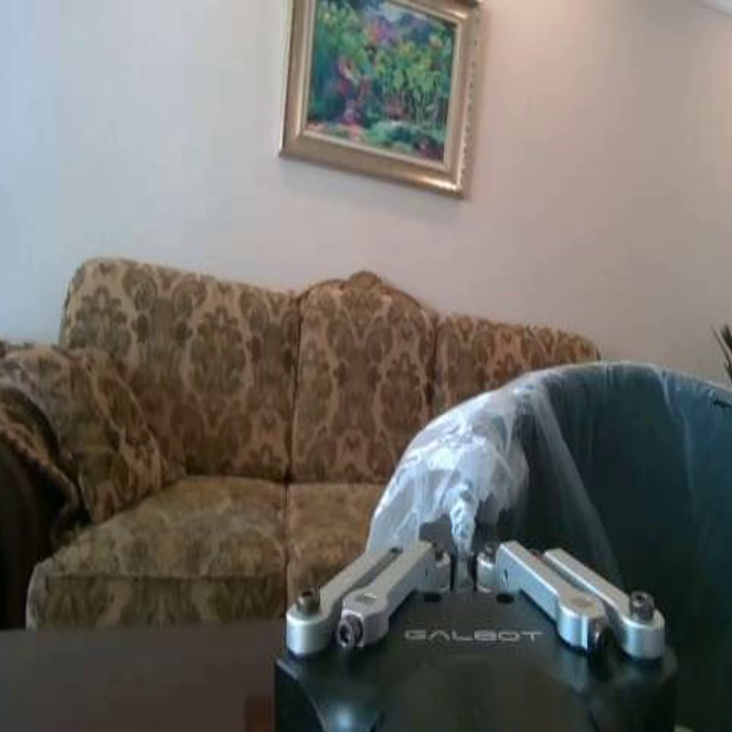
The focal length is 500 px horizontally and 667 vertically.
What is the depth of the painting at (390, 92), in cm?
216.5
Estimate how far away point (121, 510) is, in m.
1.267
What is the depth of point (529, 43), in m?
2.332
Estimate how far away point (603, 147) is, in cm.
247.5
